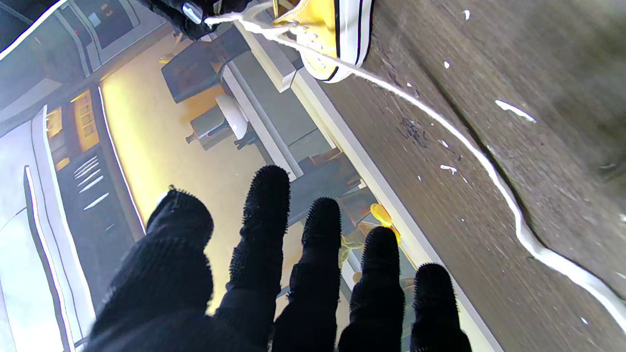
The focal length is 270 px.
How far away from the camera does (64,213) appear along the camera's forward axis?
2.354 feet

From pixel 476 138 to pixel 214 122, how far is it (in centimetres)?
60.4

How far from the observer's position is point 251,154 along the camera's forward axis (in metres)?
0.630

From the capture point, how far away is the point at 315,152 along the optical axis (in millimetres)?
597

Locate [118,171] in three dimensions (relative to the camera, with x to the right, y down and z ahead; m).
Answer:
(-0.491, -0.049, 0.706)

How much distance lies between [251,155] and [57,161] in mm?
598

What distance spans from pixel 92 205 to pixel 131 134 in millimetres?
215

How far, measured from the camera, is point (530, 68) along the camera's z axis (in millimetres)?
125

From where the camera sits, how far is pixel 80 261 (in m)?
0.676

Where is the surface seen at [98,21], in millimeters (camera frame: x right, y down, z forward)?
(-658, -540, 844)

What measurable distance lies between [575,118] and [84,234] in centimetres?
91.2

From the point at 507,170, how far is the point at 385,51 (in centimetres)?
14.2

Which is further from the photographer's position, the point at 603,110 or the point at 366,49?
the point at 366,49

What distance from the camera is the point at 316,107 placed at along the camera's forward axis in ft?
2.017

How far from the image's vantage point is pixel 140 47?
781mm

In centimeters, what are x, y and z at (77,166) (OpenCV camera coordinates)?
(-63.1, -6.4, 74.0)

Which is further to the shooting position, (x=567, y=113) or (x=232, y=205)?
(x=232, y=205)

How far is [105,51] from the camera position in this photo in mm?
807

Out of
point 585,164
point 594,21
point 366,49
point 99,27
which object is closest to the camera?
point 594,21

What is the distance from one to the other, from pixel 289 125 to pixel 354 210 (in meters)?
0.250

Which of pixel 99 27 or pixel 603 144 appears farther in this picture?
pixel 99 27

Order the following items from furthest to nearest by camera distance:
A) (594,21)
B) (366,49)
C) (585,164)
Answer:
(366,49) → (585,164) → (594,21)

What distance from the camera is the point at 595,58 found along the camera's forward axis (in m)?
0.098
